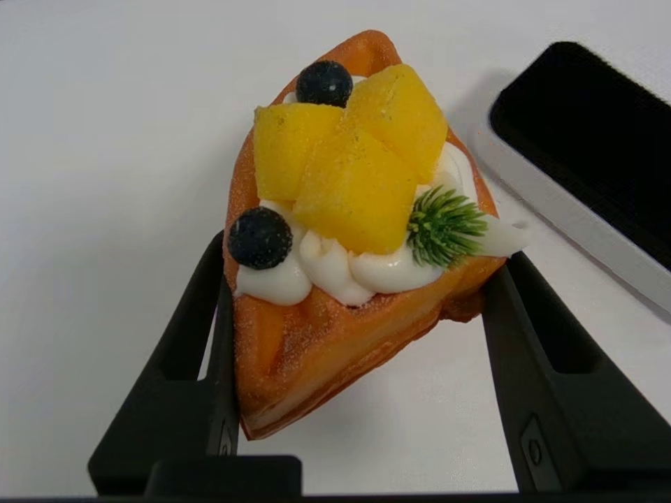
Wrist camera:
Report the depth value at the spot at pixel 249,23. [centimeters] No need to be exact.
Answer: Around 24 centimeters.
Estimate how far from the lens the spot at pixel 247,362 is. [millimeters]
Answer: Around 90 millimeters.
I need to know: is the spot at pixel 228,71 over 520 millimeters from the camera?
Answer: No.
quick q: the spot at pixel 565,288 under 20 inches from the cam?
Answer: Yes.
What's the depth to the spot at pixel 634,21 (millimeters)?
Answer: Around 243 millimeters.
